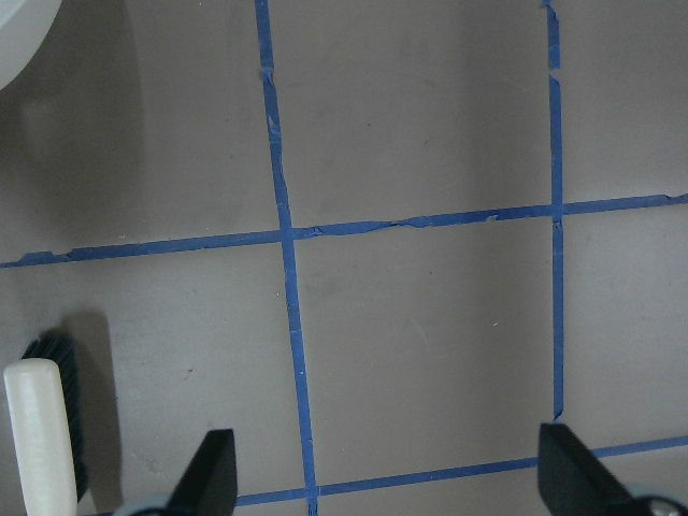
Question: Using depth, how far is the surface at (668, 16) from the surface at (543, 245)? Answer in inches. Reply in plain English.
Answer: roughly 8.6 inches

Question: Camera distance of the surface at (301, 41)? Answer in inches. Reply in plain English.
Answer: It's roughly 15.6 inches from the lens.

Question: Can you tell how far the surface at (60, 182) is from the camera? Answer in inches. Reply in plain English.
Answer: It's about 15.6 inches away.

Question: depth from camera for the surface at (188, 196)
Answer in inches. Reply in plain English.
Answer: Around 16.1 inches.

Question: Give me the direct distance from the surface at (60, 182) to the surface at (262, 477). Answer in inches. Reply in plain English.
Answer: Just about 12.1 inches.

